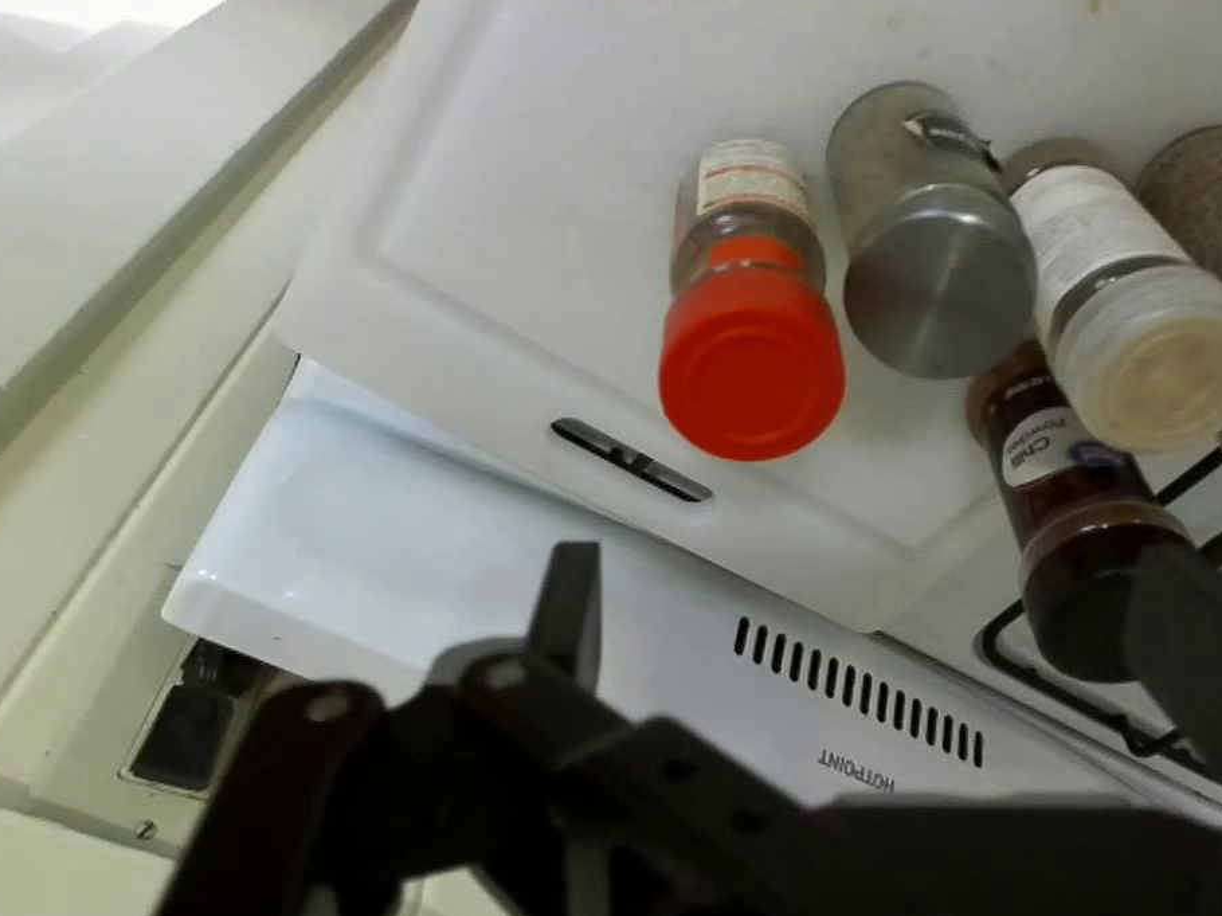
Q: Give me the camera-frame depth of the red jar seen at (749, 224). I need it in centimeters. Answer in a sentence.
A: In this image, the depth of the red jar seen at (749, 224) is roughly 25.1 centimeters.
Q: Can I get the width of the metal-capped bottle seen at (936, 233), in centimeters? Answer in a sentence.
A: Edge to edge, the metal-capped bottle seen at (936, 233) spans 3.9 centimeters.
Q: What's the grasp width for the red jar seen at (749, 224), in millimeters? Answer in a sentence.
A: Edge to edge, the red jar seen at (749, 224) spans 37 millimeters.
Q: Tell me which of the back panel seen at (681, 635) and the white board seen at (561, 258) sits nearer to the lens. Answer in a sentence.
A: Between the white board seen at (561, 258) and the back panel seen at (681, 635), the nearer to the camera turns out to be the white board.
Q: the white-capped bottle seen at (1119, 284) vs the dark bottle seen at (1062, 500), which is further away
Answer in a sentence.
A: Out of the white-capped bottle seen at (1119, 284) and the dark bottle seen at (1062, 500), the one further from the camera is the dark bottle.
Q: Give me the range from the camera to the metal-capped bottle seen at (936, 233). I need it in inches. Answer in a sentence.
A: The estimated depth of the metal-capped bottle seen at (936, 233) from the camera is 8.7 inches.
